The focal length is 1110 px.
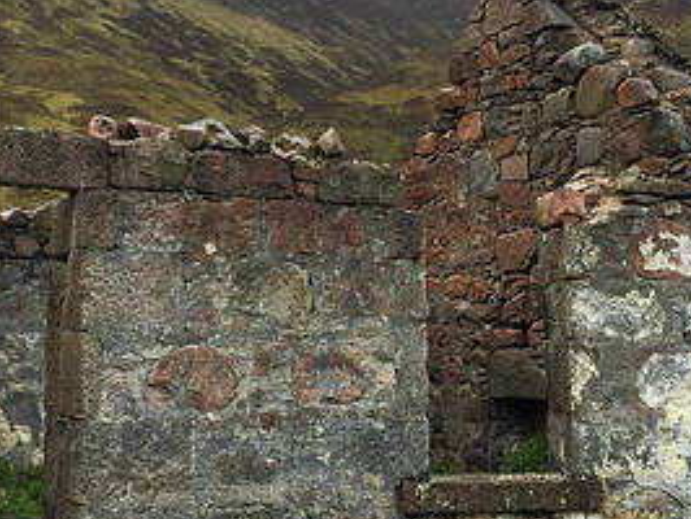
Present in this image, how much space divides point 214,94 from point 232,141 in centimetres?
5703

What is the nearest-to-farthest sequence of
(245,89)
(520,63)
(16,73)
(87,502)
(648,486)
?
(87,502)
(648,486)
(520,63)
(16,73)
(245,89)

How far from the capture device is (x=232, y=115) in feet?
188

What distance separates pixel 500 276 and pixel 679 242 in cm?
217

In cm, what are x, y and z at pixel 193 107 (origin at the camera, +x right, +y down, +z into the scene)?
(-727, -727, 5251)

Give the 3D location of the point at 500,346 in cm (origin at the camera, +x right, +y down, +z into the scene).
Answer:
(124, 69, 940)

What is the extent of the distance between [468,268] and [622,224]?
2.59m

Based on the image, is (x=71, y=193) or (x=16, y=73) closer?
(x=71, y=193)

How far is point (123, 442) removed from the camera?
606 centimetres

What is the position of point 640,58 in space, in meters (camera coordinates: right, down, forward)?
(2.27, -1.57, 8.82)

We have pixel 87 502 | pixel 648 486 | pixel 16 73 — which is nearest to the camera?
pixel 87 502

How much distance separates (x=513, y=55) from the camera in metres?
9.36

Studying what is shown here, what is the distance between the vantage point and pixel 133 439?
609 cm

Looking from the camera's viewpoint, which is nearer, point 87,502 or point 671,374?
point 87,502

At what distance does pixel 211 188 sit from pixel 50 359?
1404 mm

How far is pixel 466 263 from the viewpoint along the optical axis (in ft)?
32.4

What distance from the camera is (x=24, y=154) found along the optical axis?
5833 mm

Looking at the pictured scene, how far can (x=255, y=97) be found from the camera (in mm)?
65935

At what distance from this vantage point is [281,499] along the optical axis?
21.4ft

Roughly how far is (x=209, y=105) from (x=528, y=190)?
5013 cm

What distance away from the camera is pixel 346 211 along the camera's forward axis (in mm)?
6800

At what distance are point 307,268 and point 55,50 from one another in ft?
184

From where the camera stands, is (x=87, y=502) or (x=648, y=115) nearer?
(x=87, y=502)
